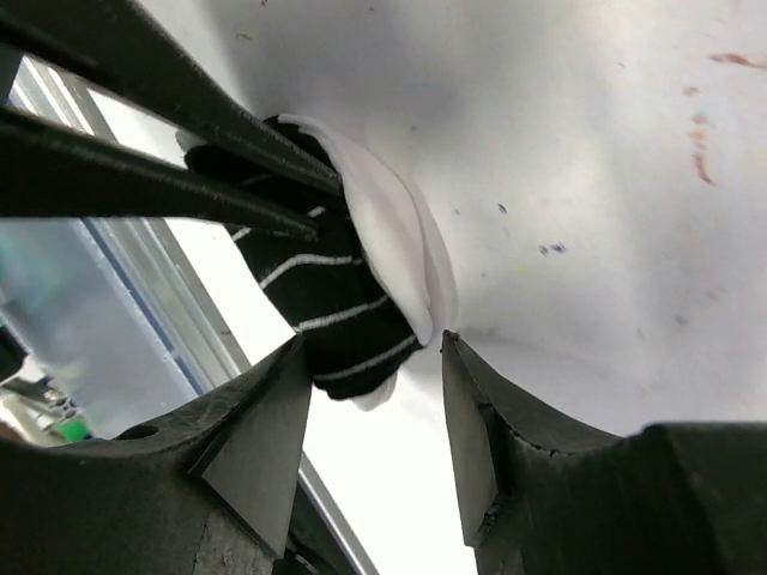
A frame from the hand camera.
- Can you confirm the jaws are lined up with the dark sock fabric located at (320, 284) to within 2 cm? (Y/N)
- N
